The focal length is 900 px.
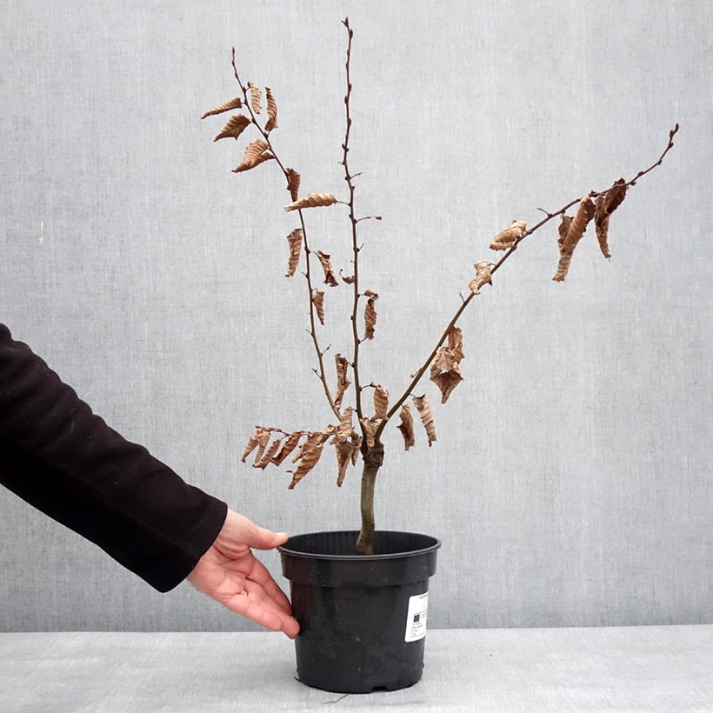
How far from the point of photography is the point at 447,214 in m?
1.42

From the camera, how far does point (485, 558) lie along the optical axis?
1405mm

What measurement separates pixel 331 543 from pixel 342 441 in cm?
23

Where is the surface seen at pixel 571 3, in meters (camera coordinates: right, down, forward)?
(0.34, -0.56, 1.42)

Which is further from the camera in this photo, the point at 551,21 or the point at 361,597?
the point at 551,21

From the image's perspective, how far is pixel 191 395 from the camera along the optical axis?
4.60 ft

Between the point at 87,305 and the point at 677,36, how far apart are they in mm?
1023

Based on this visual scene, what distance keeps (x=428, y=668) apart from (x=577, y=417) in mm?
460

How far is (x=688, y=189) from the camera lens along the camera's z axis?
141cm

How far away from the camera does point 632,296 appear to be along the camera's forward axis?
141 centimetres

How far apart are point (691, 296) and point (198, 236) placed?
2.57 ft

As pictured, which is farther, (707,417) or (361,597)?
(707,417)

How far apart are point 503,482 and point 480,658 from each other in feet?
0.94

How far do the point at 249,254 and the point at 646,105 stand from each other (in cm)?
67

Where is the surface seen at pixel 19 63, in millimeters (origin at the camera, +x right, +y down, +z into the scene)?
(-531, -461, 1411)

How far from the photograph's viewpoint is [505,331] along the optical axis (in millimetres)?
1411

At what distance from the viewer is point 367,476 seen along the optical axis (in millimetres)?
1116

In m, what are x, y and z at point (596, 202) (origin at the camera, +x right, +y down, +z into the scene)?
(0.26, -0.17, 0.97)

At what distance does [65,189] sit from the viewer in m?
1.41

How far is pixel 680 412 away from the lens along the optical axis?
1.41 metres
